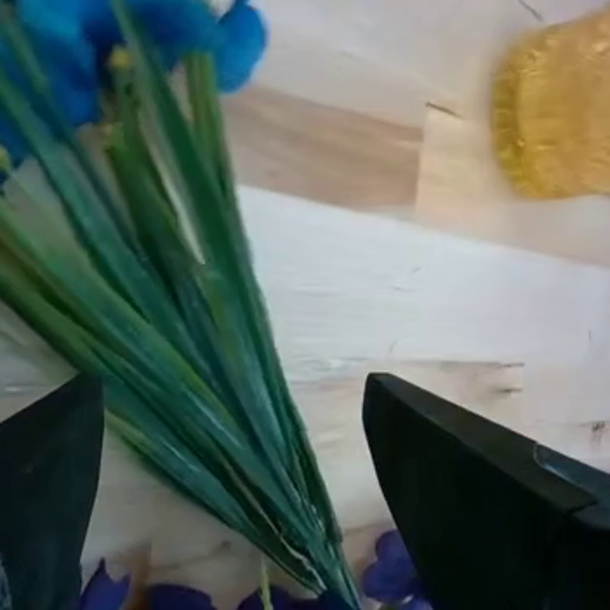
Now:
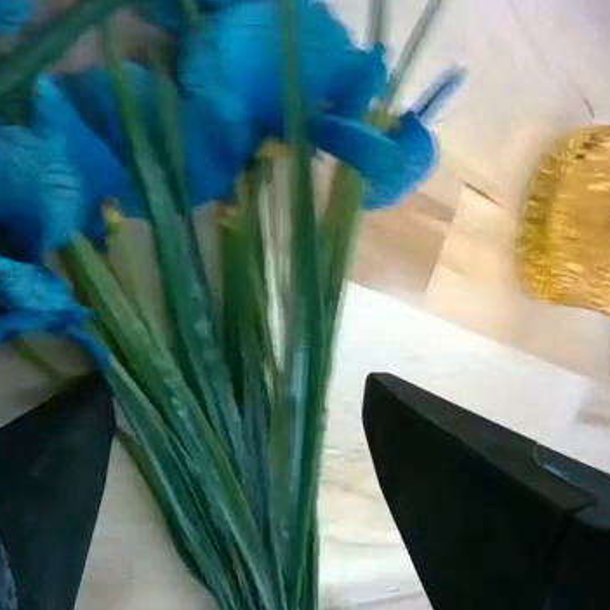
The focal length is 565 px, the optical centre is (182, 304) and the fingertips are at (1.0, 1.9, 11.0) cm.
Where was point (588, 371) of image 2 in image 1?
out of view
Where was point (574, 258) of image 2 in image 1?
[554, 151]
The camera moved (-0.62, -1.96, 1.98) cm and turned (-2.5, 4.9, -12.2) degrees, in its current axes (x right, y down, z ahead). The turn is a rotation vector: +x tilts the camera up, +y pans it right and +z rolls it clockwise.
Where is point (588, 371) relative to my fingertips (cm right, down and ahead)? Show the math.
Match in image 1: out of view, so can't triangulate
Depth by eye ~ 23.9 cm
Right of the camera ~ 17.4 cm
Down from the camera ~ 2.9 cm
From the fingertips = (right, down, depth) - fingertips = (17.4, 2.9, 23.9) - (1.0, 1.9, 11.0) = (16.4, 1.0, 12.9) cm
Is that point where the fingertips would close? no
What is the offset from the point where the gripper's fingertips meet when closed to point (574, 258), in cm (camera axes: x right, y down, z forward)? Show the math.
Match in image 1: (554, 151)
Lens distortion: small
Corrected for the turn = (554, 151) rotated by (2.5, -4.9, 12.2) degrees = (516, 207)
Shift in x = 516 - 574 = -58 px
Pixels from centre = 516 - 182 = 334 px
Depth = (focal length * move right - pixels from centre * move ahead) / shift = (565 * (-0.62) - 334 * 1.98) / (-58) = (-350.3 - 661.32) / (-58) = -1011.62 / (-58) = 17.4 cm
Right of the camera = (x - centre x) * depth / focal length = (574 - 182) * 17.4 / 565 = 12.1 cm
Down from the camera = (y - centre y) * depth / focal length = (258 - 304) * 17.4 / 565 = -1.4 cm
From the fingertips = (right, down, depth) - fingertips = (12.1, -1.4, 17.4) - (1.0, 1.9, 11.0) = (11.1, -3.3, 6.4) cm
Is that point where the fingertips would close? no
